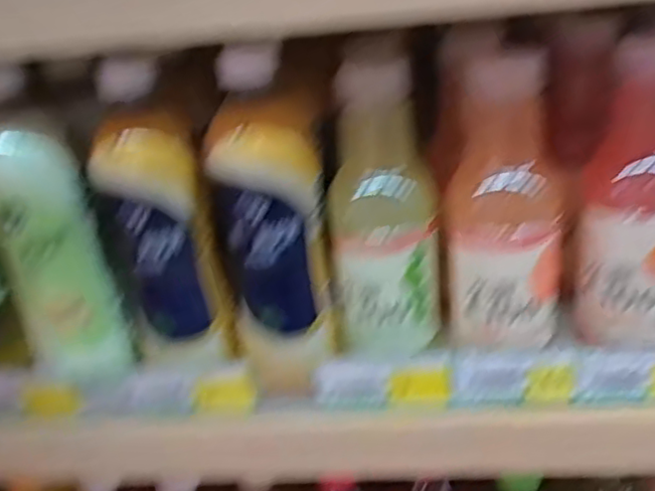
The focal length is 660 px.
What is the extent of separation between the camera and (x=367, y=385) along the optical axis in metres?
0.405

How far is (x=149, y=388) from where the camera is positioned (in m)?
0.408

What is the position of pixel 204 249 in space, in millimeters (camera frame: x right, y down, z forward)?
(-75, 2, 405)

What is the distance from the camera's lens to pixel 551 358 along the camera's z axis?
377 millimetres

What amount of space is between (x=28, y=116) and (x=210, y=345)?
17.2 cm

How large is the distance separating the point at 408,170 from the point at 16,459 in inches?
13.49

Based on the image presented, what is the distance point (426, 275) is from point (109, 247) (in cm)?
20.0

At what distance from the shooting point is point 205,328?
42.1 cm

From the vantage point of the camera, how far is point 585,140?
435mm

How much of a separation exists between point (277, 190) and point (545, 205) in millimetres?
156

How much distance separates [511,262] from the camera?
38.4 centimetres

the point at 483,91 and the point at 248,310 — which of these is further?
the point at 248,310

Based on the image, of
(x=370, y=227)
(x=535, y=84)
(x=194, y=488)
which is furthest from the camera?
(x=194, y=488)

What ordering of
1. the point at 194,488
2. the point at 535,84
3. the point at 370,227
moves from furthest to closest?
the point at 194,488, the point at 370,227, the point at 535,84

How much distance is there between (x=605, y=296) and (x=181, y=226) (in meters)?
0.260

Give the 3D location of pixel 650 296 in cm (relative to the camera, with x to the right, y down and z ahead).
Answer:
(19.0, 3.0, 39.0)

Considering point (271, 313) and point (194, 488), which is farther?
point (194, 488)

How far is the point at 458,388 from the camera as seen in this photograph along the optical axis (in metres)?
0.392

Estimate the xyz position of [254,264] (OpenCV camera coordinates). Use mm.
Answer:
(-43, 11, 390)

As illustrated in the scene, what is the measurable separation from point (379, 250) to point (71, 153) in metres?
0.189

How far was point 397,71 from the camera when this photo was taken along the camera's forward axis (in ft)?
1.223

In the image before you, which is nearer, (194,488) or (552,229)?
(552,229)

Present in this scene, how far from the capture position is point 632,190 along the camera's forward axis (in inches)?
15.15
